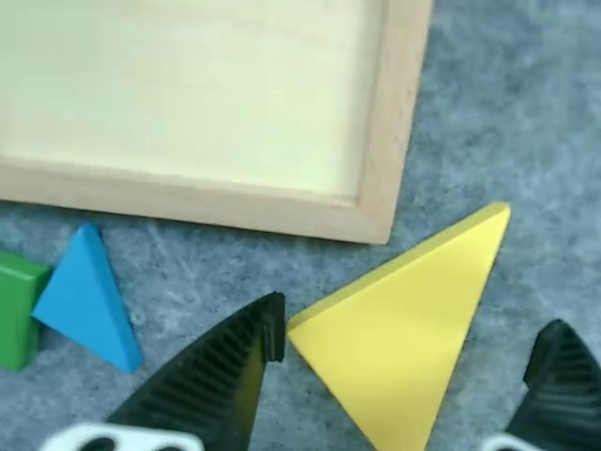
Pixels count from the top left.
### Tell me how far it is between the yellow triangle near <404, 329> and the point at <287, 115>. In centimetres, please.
Around 6.6 cm, point to point.

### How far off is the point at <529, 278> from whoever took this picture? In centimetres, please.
I'd estimate 11.8 cm.

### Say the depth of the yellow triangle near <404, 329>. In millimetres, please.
It's 118 mm away.

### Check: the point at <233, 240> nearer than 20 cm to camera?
yes

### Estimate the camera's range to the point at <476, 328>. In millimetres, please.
125 mm or so.

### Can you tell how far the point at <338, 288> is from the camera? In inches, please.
Roughly 4.9 in.

